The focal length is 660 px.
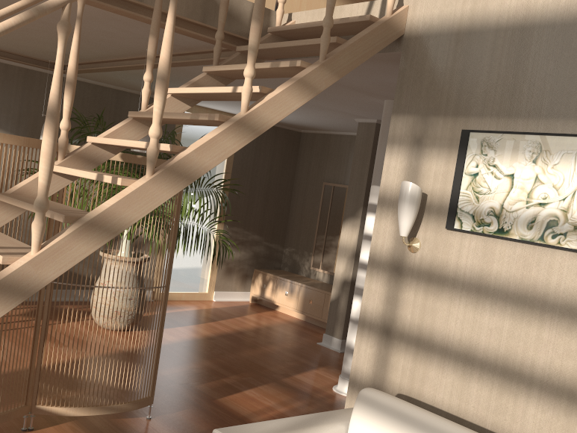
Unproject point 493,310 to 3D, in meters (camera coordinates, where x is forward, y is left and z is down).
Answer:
(3.00, -0.94, 0.43)

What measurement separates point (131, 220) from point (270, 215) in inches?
250

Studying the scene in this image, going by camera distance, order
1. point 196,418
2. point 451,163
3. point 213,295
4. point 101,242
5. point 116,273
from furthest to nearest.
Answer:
point 213,295 → point 116,273 → point 196,418 → point 451,163 → point 101,242

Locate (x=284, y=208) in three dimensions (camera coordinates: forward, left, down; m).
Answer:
(9.15, 0.06, -0.11)

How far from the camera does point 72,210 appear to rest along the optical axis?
2803mm

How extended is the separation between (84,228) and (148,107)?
1.34 meters

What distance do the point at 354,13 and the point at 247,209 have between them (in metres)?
5.09

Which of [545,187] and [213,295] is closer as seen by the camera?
[545,187]

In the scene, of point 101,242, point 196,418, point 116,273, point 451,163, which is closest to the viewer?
point 101,242

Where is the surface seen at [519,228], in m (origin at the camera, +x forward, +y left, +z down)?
(2.93, -1.03, 0.05)

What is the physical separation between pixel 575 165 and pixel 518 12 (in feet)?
2.60

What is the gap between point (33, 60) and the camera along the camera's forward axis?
6.70 m

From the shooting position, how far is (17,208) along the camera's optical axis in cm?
329

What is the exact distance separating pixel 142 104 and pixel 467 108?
173cm

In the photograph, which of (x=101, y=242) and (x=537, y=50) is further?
(x=537, y=50)

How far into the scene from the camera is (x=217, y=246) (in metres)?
8.51

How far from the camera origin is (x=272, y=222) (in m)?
9.04

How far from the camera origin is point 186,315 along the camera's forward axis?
7.44 metres

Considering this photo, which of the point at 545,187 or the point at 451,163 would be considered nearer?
the point at 545,187

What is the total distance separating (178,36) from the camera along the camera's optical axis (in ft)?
14.7

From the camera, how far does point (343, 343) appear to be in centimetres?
680

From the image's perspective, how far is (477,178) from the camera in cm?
312

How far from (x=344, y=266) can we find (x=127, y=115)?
2967mm
